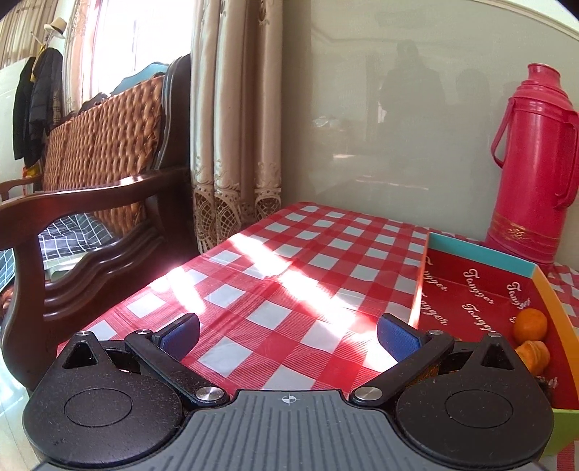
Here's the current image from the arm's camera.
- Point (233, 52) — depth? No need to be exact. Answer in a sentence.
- It's about 44 centimetres away.
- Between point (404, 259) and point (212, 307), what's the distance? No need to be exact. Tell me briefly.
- Approximately 27 centimetres.
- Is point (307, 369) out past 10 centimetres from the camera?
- Yes.
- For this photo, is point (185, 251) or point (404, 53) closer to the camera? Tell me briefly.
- Point (404, 53), I think.
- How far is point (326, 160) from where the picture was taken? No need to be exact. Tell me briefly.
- 59 centimetres from the camera.
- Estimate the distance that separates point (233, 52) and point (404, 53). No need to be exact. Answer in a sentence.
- It's about 35 centimetres.
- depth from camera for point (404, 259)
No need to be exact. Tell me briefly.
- Approximately 36 centimetres.
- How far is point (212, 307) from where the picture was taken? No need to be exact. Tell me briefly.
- Maybe 26 centimetres.
